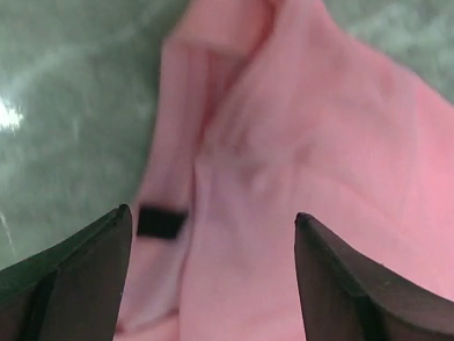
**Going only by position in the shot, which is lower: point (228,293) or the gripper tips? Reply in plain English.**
In the shot, point (228,293) appears lower than the gripper tips.

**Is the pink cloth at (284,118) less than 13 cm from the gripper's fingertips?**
yes

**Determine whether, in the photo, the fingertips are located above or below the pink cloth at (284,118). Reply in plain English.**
In the photo, the fingertips are below the pink cloth at (284,118).

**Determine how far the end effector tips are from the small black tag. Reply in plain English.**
5.8 cm away.

